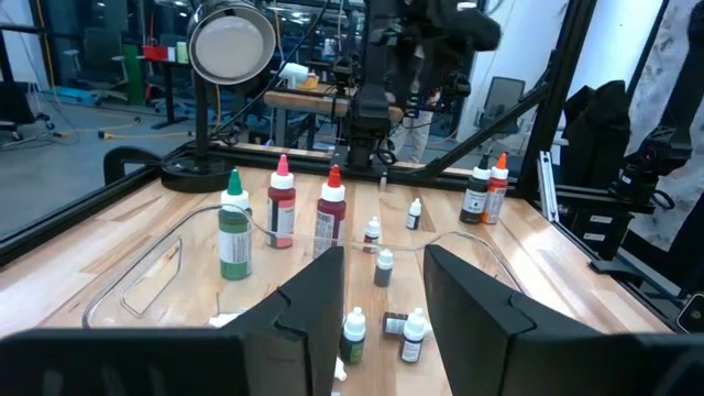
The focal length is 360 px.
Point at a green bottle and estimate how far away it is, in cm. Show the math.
Location: (235, 227)
Edge pixels: (235, 168), (235, 279)
Span in pixels = 279 − 168 = 111 px
Real span ≈ 12.3 cm
Depth = focal length × real span ÷ span in pixels = 360 × 12.3 ÷ 111 = 39.9 cm
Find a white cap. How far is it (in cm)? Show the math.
Location: (355, 328)
Edge pixels: (354, 307), (354, 341)
Span in pixels = 341 − 307 = 34 px
Real span ≈ 2.7 cm
Depth = focal length × real span ÷ span in pixels = 360 × 2.7 ÷ 34 = 28.6 cm
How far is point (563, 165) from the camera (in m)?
2.271
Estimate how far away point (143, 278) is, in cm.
37.7
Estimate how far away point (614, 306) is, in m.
0.433
